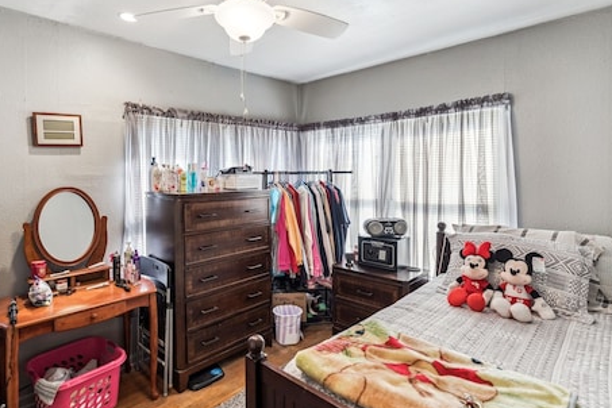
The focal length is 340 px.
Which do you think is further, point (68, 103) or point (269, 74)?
point (269, 74)

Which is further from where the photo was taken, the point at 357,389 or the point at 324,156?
the point at 324,156

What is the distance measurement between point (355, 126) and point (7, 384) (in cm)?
327

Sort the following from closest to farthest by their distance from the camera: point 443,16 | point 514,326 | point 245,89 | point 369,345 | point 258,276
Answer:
point 369,345
point 514,326
point 443,16
point 258,276
point 245,89

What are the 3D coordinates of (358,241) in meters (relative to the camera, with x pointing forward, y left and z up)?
(3.09, -0.44, -0.31)

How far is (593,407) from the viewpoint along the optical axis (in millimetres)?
1301

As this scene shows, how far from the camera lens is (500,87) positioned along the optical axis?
2737 mm

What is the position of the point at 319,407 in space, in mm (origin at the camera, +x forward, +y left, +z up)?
(1164, -34, -659)

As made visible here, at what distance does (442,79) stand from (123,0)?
251cm

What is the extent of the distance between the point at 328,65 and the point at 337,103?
19.0 inches

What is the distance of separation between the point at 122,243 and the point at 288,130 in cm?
214

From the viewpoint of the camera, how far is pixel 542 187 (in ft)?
8.67

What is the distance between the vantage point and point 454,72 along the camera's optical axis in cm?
293

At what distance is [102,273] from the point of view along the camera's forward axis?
2217 mm

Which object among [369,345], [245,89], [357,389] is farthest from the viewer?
[245,89]

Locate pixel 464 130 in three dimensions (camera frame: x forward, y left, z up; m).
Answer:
(2.89, -1.25, 0.61)

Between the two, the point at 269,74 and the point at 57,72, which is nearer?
the point at 57,72

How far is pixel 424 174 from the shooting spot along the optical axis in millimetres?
3130

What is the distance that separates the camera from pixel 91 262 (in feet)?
7.52

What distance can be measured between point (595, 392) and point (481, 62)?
230cm

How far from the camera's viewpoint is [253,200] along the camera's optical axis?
2.74 metres

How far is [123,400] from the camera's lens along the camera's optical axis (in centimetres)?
220

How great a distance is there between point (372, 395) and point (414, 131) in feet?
8.11
